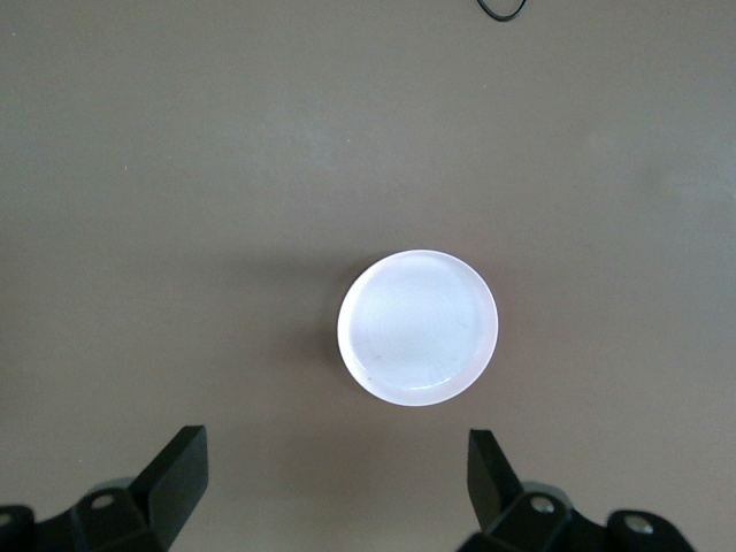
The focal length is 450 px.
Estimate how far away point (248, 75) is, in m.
0.467
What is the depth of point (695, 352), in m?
0.556
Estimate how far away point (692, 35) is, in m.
0.491
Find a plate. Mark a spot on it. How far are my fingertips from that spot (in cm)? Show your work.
Where the fingertips would meet: pixel (341, 440), depth ≈ 16.4 cm
Plate: pixel (418, 321), depth ≈ 52.4 cm
Forward = object depth - fingertip depth = 52.4 - 16.4 = 36.0 cm
Right of the fingertips ≈ 6.6 cm
Down from the fingertips ≈ -0.9 cm
Distance = sqrt(forward^2 + right^2 + down^2) = sqrt(36.0^2 + 6.6^2 + (-0.9)^2) = 36.6 cm
